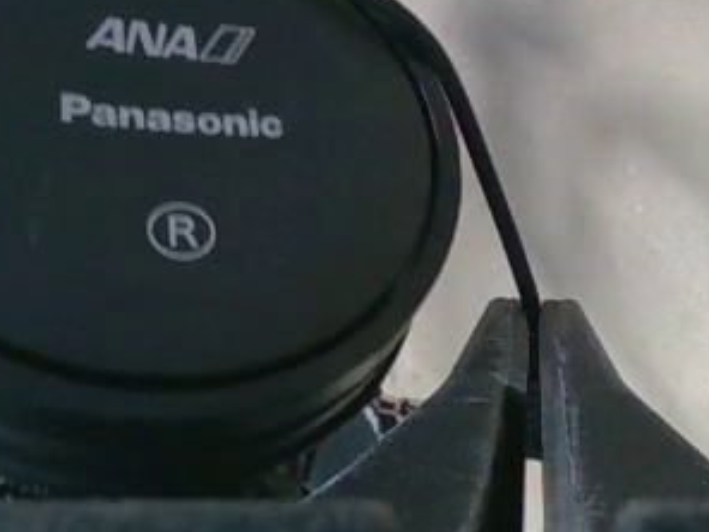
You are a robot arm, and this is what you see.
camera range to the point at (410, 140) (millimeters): 149
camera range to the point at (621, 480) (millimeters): 81
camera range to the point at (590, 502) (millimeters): 76
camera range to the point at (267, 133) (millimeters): 146
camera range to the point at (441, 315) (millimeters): 335
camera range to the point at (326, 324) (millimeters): 139
